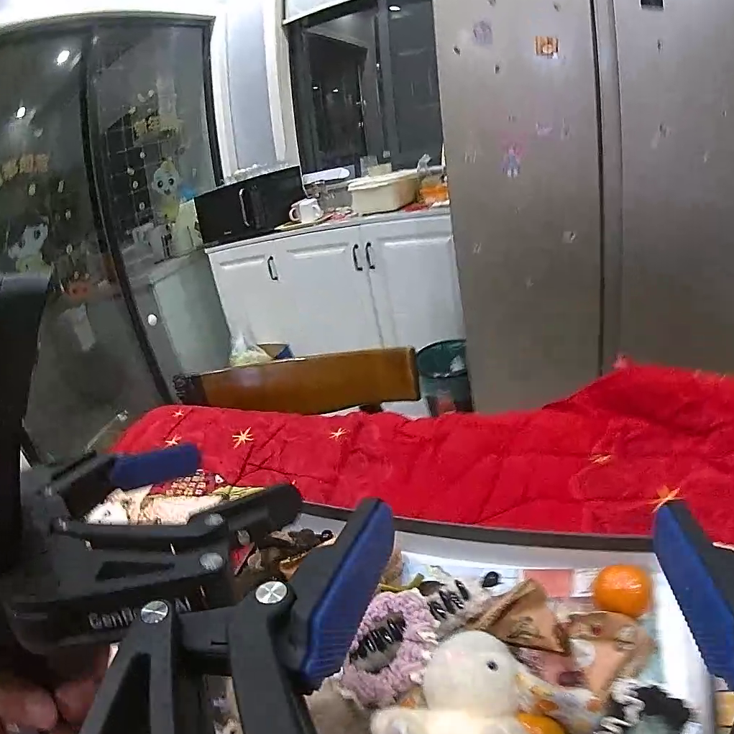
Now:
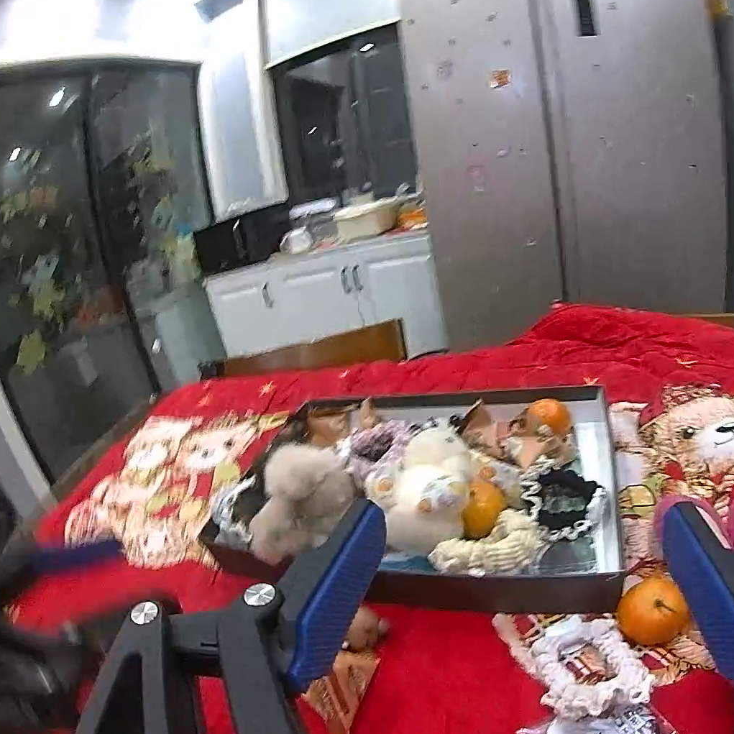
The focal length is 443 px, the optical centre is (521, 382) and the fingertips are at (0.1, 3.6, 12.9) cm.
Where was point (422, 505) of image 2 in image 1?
out of view
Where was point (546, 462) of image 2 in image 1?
[631, 696]
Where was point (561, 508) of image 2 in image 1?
out of view
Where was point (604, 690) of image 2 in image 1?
out of view
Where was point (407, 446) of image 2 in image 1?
[432, 661]
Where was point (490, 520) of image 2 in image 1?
out of view
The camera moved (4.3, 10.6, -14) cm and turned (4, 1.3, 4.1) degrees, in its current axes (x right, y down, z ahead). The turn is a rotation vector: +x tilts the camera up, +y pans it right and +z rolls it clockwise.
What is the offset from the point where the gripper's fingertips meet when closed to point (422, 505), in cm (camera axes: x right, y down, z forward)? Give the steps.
Match in image 1: out of view, so can't triangulate
Depth ~ 24.3 cm
Right of the camera ~ -5.7 cm
Down from the camera ~ 7.1 cm
Offset = (right, down, depth) - fingertips = (-5.7, 7.1, 24.3) - (0.1, 3.6, 12.9) = (-5.8, 3.5, 11.4) cm
Would the fingertips close on that exact spot? no
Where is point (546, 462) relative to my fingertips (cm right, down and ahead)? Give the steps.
Match in image 1: (631, 696)
Lens distortion: too large to triangulate
Depth ~ 29.9 cm
Right of the camera = (x - centre x) * depth / focal length = (546 - 521) * 29.9 / 443 = 1.7 cm
Down from the camera = (y - centre y) * depth / focal length = (462 - 382) * 29.9 / 443 = 5.4 cm
Offset = (right, down, depth) - fingertips = (1.7, 5.4, 29.9) - (0.1, 3.6, 12.9) = (1.6, 1.8, 17.0) cm
Would the fingertips close on that exact spot? no
